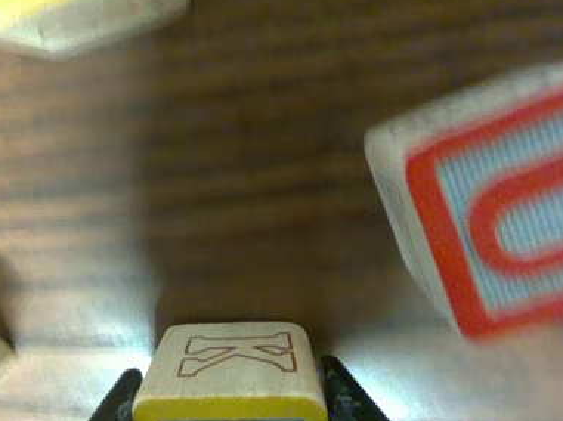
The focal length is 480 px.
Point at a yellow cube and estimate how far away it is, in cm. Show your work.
Position in the image: (229, 408)
Endpoints: (133, 410), (325, 410)
Span in pixels = 325 − 133 = 192 px
Actual span ≈ 3.0 cm
Depth = focal length × actual span ÷ span in pixels = 480 × 3.0 ÷ 192 = 7.5 cm
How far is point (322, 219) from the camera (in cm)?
9.5
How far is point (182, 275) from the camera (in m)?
0.10
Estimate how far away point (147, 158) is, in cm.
9.7
